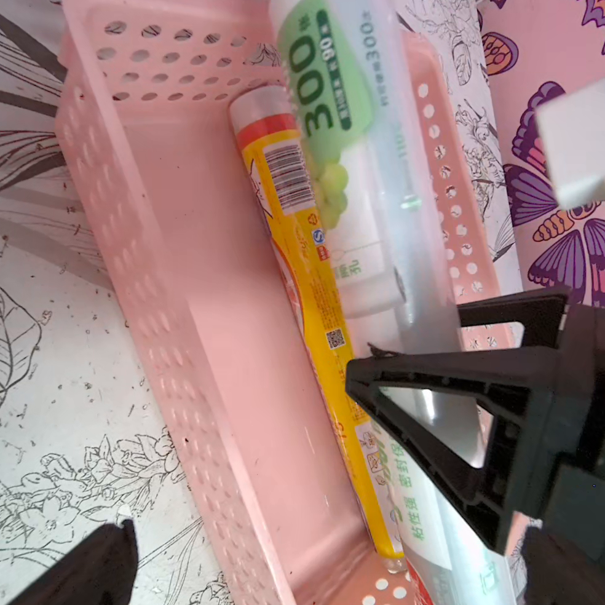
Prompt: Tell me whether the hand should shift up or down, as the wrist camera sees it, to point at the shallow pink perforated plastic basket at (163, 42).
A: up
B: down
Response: A: up

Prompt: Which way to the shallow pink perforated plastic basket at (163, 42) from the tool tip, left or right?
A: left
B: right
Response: A: left

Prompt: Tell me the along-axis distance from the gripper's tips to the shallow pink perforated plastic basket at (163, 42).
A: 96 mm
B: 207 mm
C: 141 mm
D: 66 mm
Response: C: 141 mm

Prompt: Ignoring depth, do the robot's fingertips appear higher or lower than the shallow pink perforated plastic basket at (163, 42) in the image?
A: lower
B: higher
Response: A: lower

